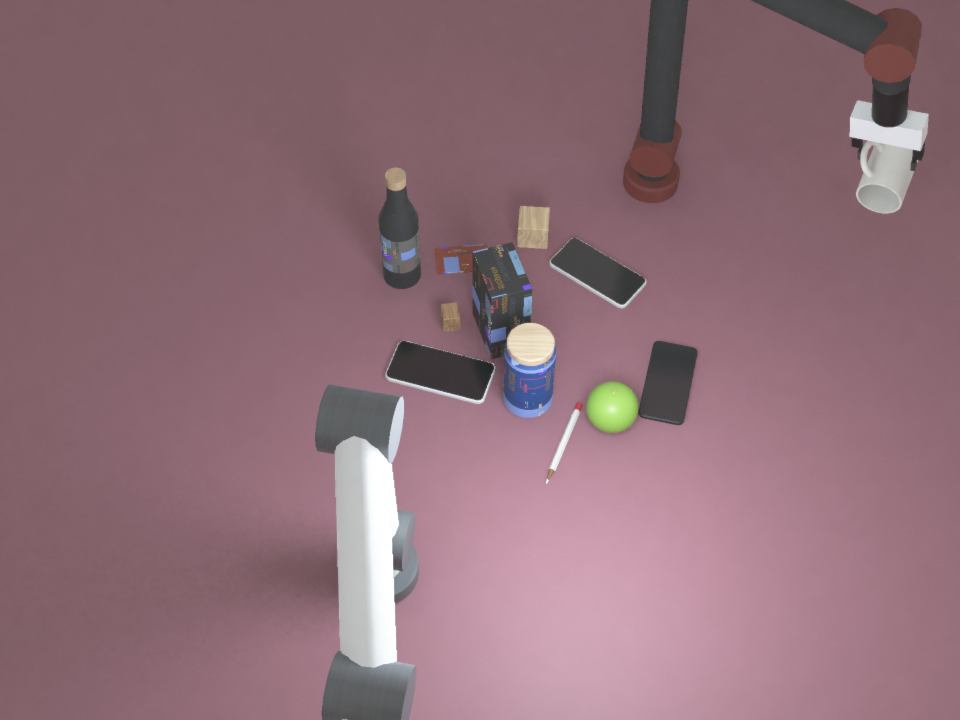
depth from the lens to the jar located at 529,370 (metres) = 2.08
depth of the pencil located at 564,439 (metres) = 2.15
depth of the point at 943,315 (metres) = 2.30
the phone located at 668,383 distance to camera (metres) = 2.21
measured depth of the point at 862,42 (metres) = 2.03
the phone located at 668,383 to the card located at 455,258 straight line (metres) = 0.40
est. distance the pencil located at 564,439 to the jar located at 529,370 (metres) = 0.14
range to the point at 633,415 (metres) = 2.13
